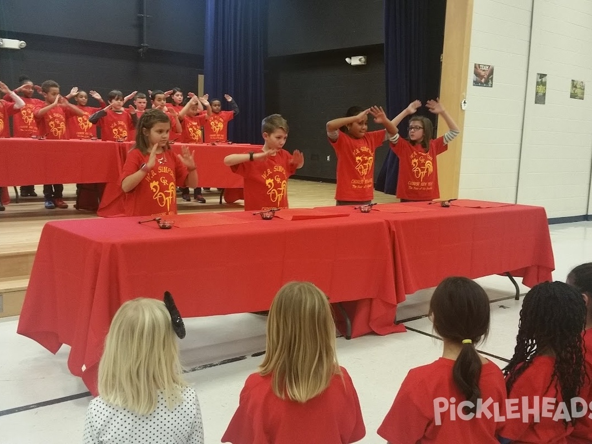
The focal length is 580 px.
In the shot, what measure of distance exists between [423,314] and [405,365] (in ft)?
3.21

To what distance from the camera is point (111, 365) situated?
4.46ft

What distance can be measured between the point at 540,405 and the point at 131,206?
2.52 metres

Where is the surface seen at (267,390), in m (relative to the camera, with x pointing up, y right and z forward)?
(-0.43, -0.07, 1.48)

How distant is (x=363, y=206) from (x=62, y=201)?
399 cm

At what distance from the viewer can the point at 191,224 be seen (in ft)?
9.15

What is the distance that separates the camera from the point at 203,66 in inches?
447

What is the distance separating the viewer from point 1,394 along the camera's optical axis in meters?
2.46

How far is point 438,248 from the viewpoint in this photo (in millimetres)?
3488

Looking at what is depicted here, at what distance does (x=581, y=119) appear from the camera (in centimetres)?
809

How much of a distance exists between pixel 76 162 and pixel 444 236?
361cm

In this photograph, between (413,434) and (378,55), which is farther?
(378,55)

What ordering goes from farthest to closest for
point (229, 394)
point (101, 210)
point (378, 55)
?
point (378, 55) → point (101, 210) → point (229, 394)

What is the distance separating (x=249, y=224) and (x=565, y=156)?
6.48m

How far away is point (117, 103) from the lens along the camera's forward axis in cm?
700

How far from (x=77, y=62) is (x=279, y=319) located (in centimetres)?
972

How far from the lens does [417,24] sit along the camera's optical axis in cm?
816

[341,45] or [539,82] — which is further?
[341,45]

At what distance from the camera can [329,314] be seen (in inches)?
58.1

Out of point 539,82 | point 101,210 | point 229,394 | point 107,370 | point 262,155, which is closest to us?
point 107,370

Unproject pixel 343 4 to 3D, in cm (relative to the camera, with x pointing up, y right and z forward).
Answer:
(375, 81, 1008)

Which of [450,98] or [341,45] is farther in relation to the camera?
[341,45]

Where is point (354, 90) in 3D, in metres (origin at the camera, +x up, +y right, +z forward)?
(2.37, 1.06, 10.51)
